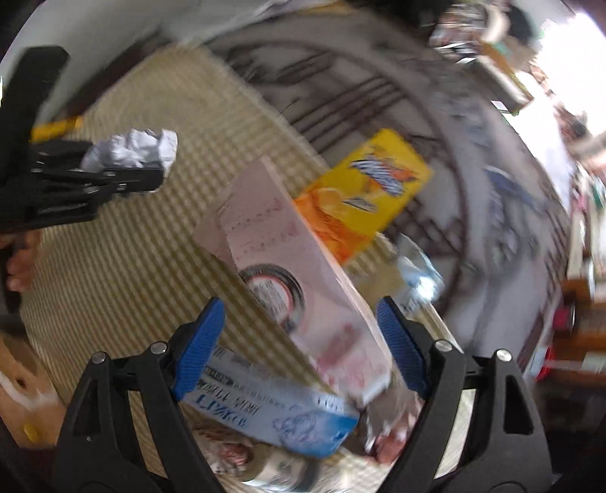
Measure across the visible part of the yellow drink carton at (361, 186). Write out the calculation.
True span: about 5.7 cm
Edges: (341, 161), (390, 222)
Span in pixels = sqrt((390 - 341)^2 + (222 - 161)^2) = 78 px
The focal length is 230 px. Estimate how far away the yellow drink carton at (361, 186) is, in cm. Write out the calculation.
Distance from the camera = focal length * true span / span in pixels = 230 * 5.7 / 78 = 16.8 cm
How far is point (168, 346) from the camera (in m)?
0.07
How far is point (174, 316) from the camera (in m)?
0.17
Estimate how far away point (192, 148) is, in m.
0.20
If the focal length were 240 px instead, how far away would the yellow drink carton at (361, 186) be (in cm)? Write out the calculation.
Distance from the camera = focal length * true span / span in pixels = 240 * 5.7 / 78 = 17.5 cm
